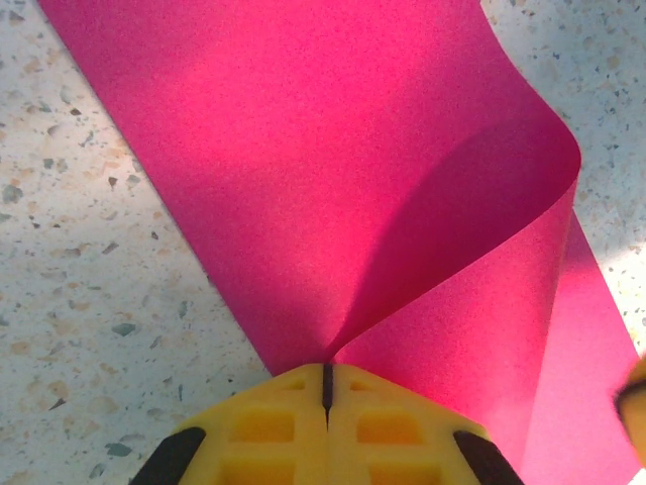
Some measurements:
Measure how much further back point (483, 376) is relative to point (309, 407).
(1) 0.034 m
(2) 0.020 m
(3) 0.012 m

1

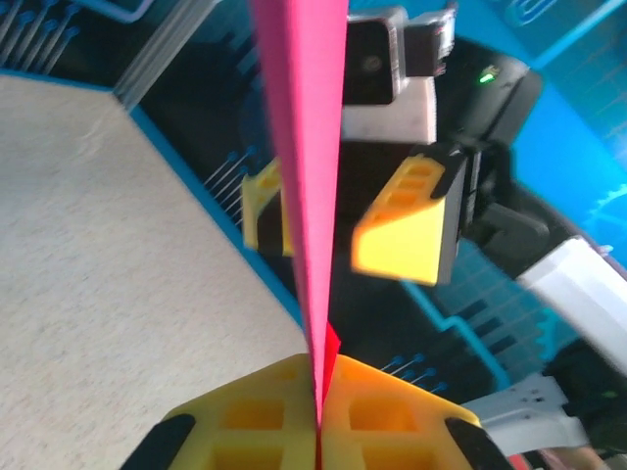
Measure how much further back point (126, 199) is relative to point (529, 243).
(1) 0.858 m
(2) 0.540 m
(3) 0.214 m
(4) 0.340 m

4

